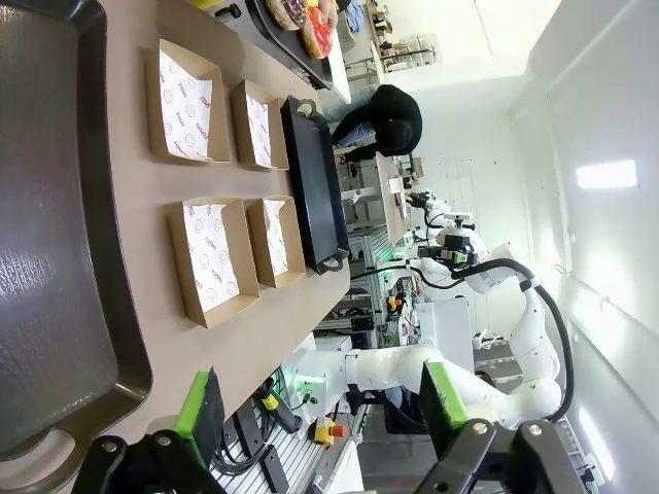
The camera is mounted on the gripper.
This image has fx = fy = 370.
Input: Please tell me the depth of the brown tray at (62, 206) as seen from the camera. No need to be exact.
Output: 25 centimetres
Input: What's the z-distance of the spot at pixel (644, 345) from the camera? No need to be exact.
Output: 190 centimetres
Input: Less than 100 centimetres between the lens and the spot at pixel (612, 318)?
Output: No
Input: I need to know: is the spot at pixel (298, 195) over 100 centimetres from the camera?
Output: No
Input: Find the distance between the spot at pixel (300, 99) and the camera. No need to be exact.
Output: 87 centimetres
